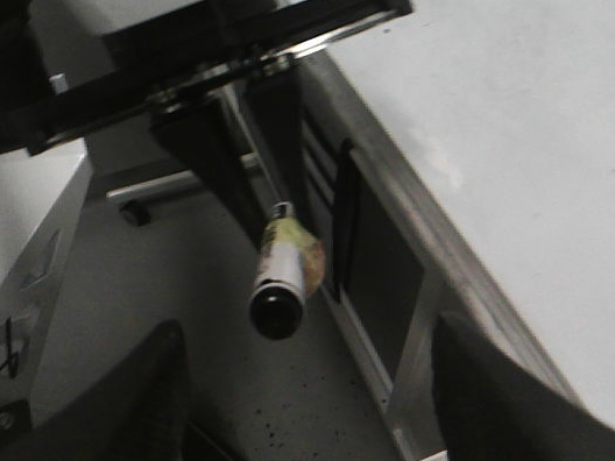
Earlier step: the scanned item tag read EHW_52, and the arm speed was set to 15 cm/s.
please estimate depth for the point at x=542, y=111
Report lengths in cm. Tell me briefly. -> From the lens, the point at x=542, y=111 is about 27.3cm away.
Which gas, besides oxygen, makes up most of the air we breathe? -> Nitrogen
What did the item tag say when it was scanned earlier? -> The scanned item tag read EHW_52.
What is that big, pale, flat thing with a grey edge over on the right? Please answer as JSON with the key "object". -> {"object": "table"}
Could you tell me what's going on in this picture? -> A dark gripper has a small cylindrical item with a black end and a pale, yellowish label at its tips, above a grey floor and beside a large white surface.
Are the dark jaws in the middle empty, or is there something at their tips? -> Something at their tips
